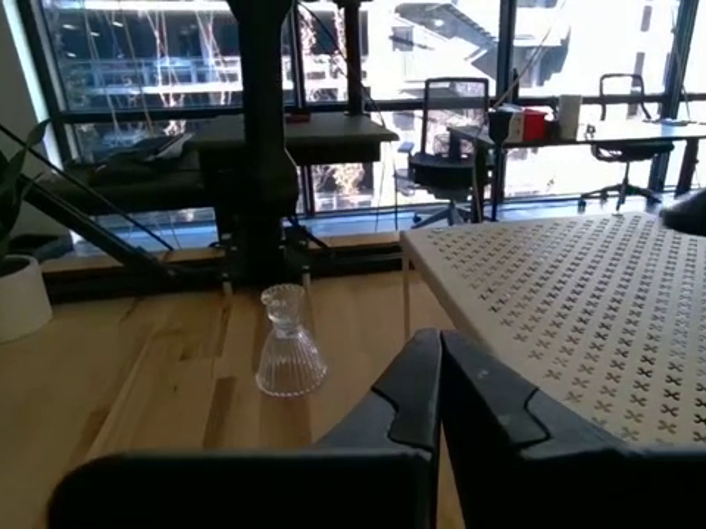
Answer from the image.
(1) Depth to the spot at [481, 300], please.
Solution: The camera depth at the spot at [481, 300] is 0.27 m.
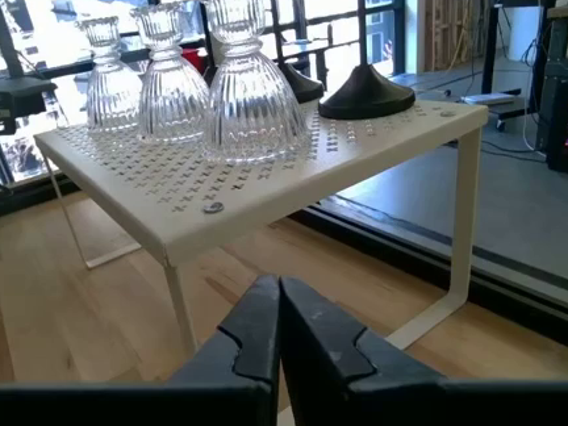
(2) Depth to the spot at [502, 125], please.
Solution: The camera depth at the spot at [502, 125] is 3.36 m.
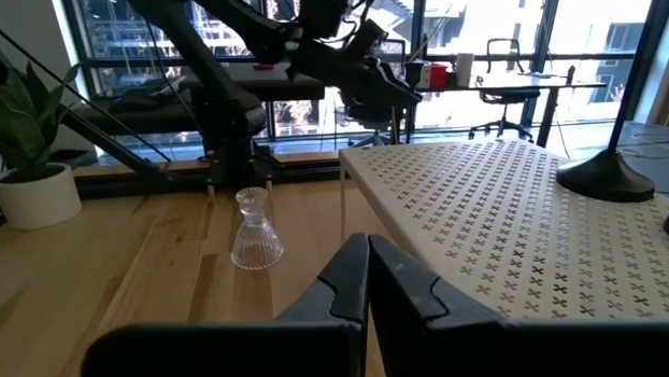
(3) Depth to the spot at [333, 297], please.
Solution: The camera depth at the spot at [333, 297] is 0.06 m.
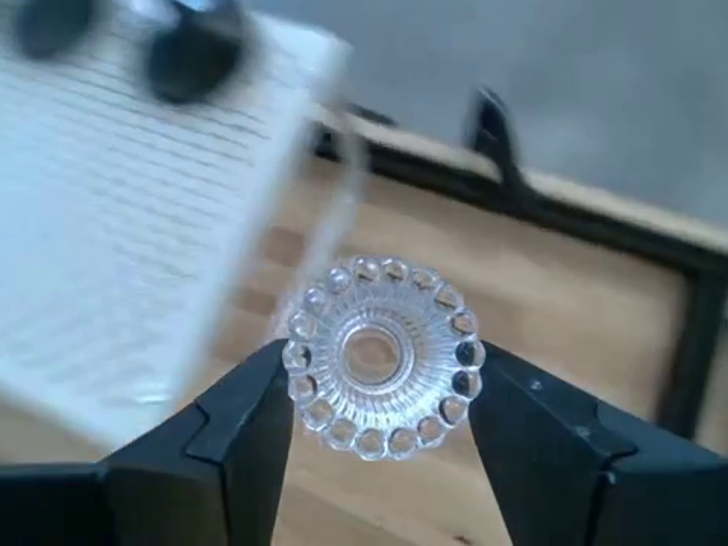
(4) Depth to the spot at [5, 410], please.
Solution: The camera depth at the spot at [5, 410] is 0.39 m.
